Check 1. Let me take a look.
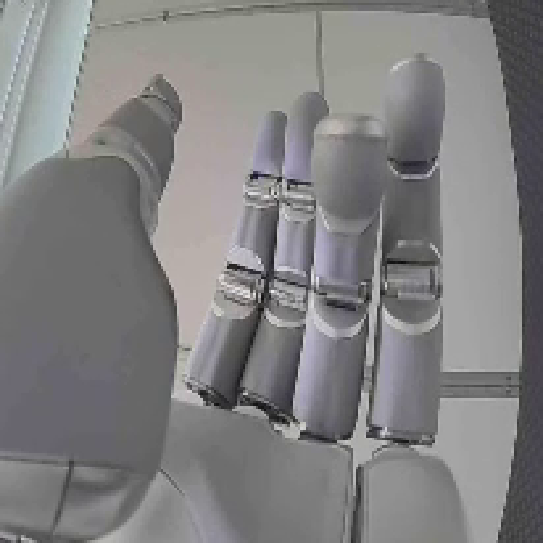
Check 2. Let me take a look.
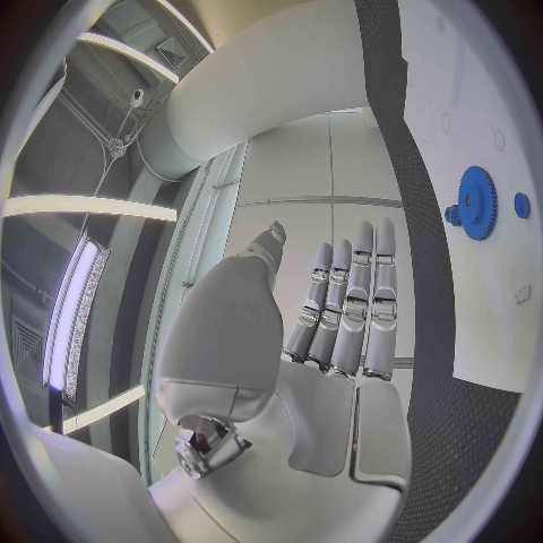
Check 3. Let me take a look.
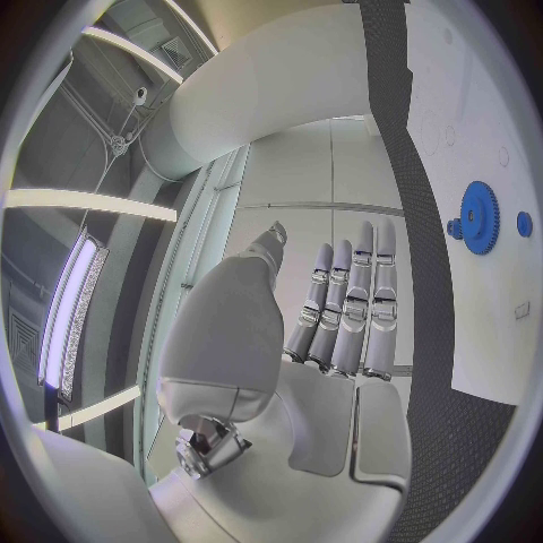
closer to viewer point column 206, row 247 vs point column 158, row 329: Point column 158, row 329.
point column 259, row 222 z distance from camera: 131 cm.
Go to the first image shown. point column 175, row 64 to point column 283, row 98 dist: 40 cm.
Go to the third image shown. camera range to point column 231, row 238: 141 cm.
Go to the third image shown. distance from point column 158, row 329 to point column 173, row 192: 144 cm.
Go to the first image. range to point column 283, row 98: 103 cm.
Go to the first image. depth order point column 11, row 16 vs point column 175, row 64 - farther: Point column 11, row 16.
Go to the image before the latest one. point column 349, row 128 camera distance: 109 cm.
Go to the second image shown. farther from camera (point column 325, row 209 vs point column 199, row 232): Point column 199, row 232.
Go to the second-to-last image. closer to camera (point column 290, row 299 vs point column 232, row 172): Point column 290, row 299.
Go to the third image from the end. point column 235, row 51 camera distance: 107 cm.
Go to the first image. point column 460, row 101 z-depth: 95 cm.
